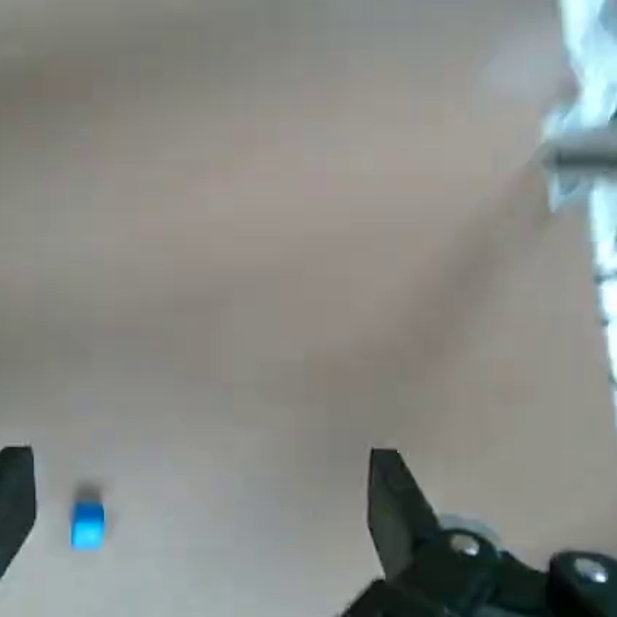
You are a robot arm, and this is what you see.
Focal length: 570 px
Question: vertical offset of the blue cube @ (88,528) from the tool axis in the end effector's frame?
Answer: down by 151 mm

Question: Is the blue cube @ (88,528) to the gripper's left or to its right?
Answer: left

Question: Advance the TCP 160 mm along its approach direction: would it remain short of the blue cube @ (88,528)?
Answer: yes

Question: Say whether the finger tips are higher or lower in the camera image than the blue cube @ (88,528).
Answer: higher

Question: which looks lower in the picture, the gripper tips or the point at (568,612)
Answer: the point at (568,612)

